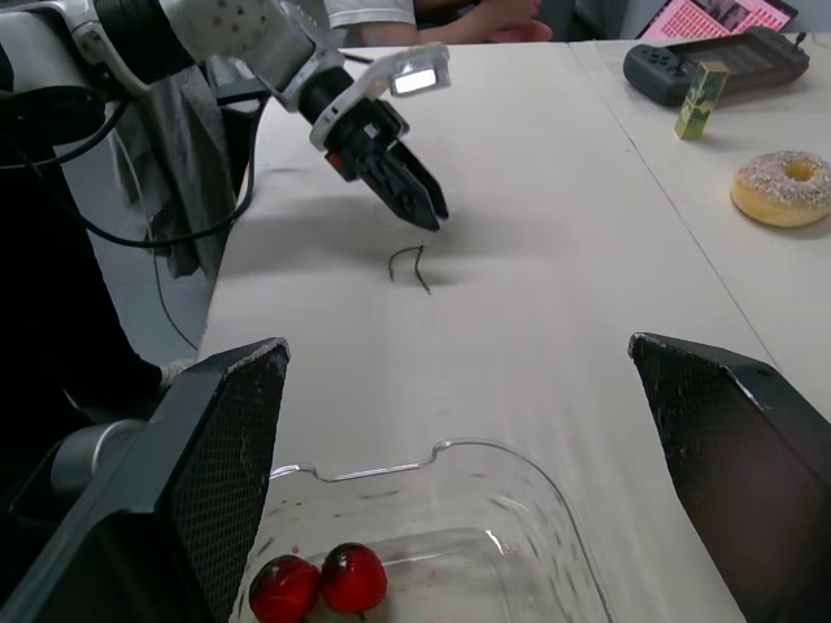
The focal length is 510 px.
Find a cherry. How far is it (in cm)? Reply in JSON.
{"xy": [283, 587], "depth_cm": 22.8}
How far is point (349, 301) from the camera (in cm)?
37.7
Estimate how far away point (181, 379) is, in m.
0.074
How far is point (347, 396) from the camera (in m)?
0.324
